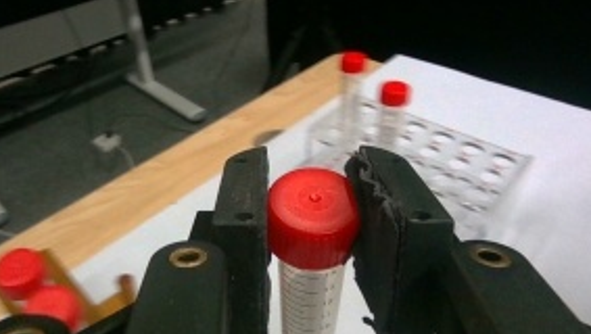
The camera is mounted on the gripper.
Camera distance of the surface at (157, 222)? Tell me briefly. Looking through the camera, the surface at (157, 222) is about 393 mm away.
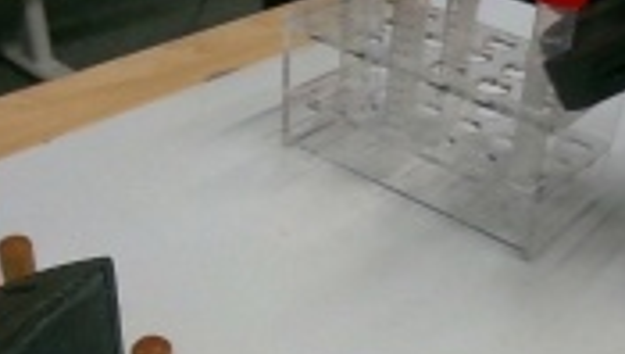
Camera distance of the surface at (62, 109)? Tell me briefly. Looking through the camera, the surface at (62, 109) is about 504 mm away.
